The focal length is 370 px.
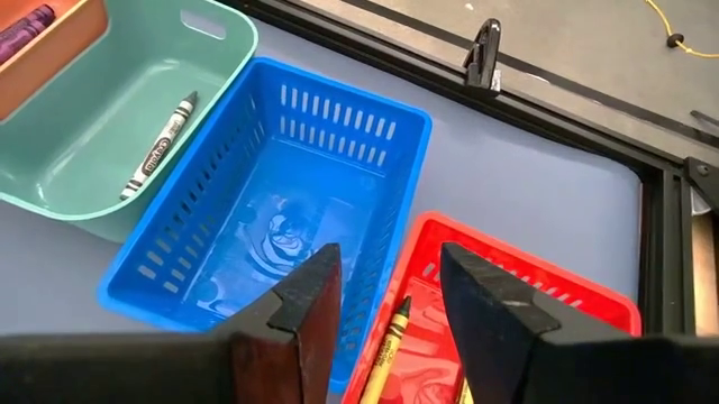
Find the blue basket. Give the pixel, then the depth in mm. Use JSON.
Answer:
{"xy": [271, 213], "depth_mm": 229}

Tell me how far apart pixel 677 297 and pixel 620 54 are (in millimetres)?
2027

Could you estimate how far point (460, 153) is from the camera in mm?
273

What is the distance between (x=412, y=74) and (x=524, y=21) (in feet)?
6.064

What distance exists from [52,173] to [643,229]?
0.396 metres

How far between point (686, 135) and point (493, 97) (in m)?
1.852

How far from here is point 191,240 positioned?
0.640ft

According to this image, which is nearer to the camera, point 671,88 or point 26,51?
point 26,51

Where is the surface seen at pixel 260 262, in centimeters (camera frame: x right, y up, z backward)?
(-5.8, -3.6, -21.5)

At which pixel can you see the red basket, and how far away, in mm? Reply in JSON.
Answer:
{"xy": [422, 352], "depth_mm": 202}

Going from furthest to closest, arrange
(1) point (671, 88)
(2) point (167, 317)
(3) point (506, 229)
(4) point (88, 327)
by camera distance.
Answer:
(1) point (671, 88) > (3) point (506, 229) > (4) point (88, 327) > (2) point (167, 317)

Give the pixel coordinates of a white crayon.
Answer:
(161, 147)

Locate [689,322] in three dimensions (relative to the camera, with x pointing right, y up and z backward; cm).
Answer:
(20.1, -7.4, -22.1)

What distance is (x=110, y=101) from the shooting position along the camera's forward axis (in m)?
0.246

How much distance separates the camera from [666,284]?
231 mm

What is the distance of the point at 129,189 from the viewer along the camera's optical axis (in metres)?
0.219

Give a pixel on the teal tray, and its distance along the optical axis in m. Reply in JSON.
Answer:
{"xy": [102, 125], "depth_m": 0.240}

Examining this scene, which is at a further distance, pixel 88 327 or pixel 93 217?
pixel 88 327

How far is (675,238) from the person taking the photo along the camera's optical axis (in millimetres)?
247

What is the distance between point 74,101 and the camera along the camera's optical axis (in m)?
0.224

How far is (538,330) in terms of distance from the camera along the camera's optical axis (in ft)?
0.192
